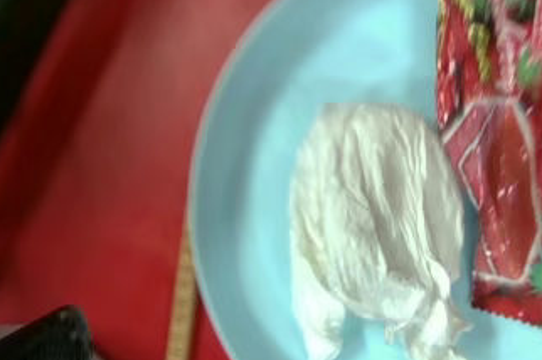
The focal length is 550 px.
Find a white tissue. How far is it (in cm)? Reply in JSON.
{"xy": [374, 192], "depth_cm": 16.4}
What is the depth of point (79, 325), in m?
0.092
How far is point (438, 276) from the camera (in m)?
0.163
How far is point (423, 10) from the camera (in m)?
0.180
